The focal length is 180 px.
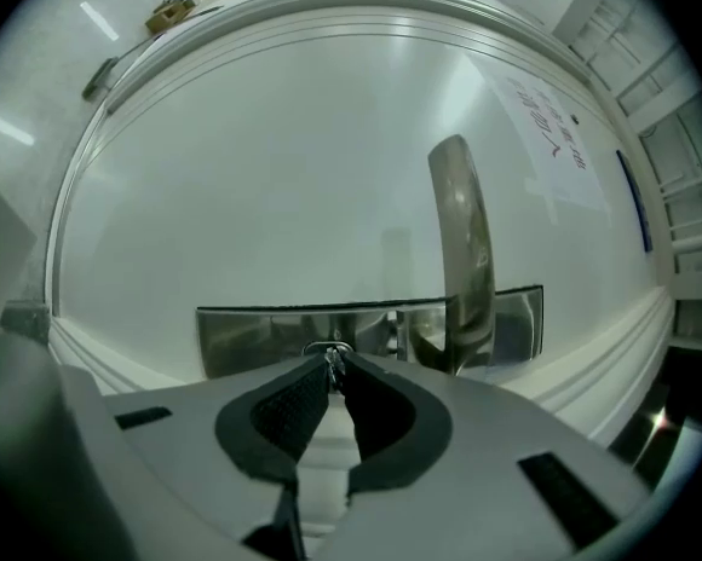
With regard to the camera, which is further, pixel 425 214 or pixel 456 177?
pixel 425 214

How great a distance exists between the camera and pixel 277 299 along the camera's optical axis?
0.451 feet

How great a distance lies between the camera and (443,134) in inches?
5.67

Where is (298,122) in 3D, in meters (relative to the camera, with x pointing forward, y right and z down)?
(0.145, -0.052, -0.162)

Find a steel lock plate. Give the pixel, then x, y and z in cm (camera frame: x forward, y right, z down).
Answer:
[258, 337], at (13.1, -7.2, 4.6)

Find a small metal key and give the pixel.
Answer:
(333, 353)

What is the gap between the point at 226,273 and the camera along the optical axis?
0.453 feet

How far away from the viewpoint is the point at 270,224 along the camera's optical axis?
5.50 inches

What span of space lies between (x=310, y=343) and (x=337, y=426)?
0.067 metres

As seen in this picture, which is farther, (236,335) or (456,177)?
(236,335)

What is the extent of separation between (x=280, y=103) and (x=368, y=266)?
0.214 meters

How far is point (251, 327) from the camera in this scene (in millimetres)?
132

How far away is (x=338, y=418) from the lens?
0.121m

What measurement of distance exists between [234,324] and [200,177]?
16.3cm

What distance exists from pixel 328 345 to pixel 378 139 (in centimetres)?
18.7

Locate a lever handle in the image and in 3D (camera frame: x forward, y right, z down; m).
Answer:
(462, 239), at (0.081, 0.055, -0.019)

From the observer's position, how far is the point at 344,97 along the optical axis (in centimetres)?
14.7

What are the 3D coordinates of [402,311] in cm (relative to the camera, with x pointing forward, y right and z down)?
(13.6, 3.9, 2.3)

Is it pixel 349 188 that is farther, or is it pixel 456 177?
pixel 349 188

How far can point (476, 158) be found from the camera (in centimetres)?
14.3
